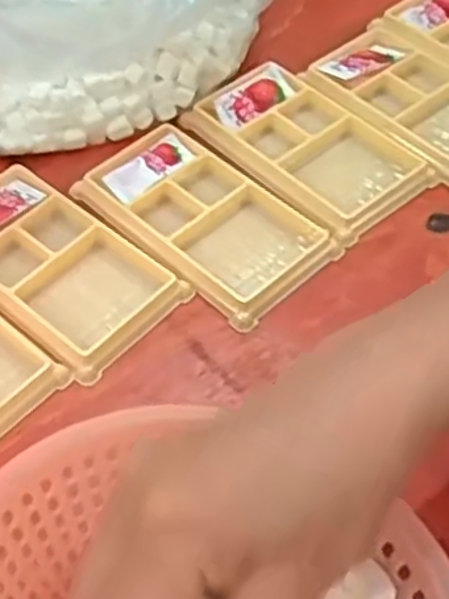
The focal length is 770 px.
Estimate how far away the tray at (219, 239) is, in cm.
43.5
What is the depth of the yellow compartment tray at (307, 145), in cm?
46.1
